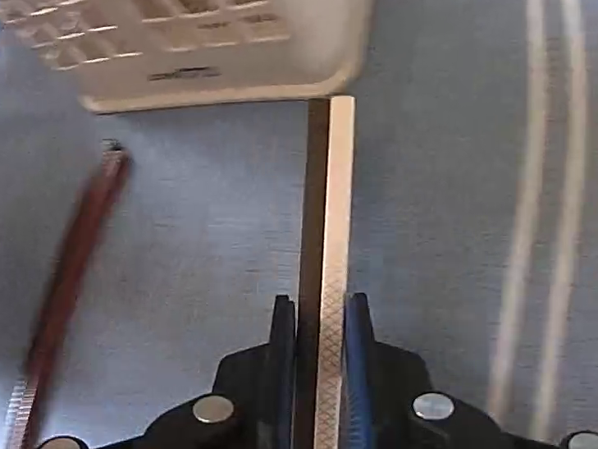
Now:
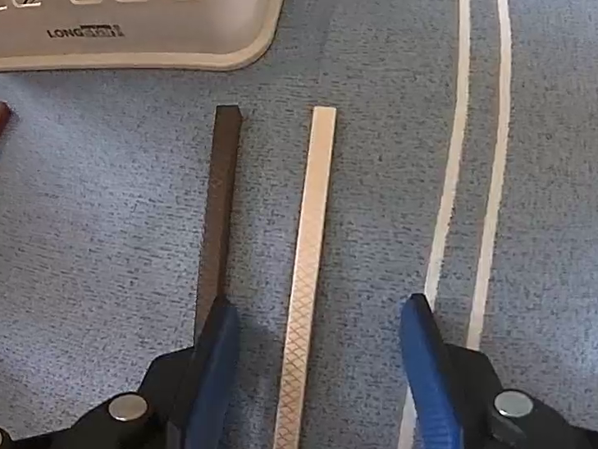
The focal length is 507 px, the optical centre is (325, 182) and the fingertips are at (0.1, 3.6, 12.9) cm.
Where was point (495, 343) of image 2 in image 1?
[572, 344]
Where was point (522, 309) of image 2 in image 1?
out of view
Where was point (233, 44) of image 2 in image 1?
[325, 73]
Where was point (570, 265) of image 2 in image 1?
out of view
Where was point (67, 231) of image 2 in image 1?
[186, 258]
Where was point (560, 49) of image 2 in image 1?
out of view
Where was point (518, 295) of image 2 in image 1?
[594, 298]
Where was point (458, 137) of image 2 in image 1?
[536, 148]
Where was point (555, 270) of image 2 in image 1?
out of view
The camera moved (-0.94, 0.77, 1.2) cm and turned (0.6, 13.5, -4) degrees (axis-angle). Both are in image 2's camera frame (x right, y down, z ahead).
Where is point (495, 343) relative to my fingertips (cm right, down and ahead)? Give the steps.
In image 1: (572, 344)
Lens distortion: too large to triangulate
Estimated depth ≈ 12.0 cm
Right of the camera ≈ 4.4 cm
Down from the camera ≈ 4.1 cm
From the fingertips = (right, down, depth) − fingertips = (4.4, 4.1, 12.0) − (0.1, 3.6, 12.9) = (4.3, 0.5, -0.9) cm
Would closing now pinch that exact spot? maybe
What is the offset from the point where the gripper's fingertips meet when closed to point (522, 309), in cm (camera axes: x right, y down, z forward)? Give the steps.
In image 1: out of view, so can't triangulate
Estimated depth ≈ 12.3 cm
Right of the camera ≈ 5.2 cm
Down from the camera ≈ 3.3 cm
From the fingertips = (right, down, depth) − fingertips = (5.2, 3.3, 12.3) − (0.1, 3.6, 12.9) = (5.1, -0.3, -0.6) cm
Would closing now pinch that exact spot? no
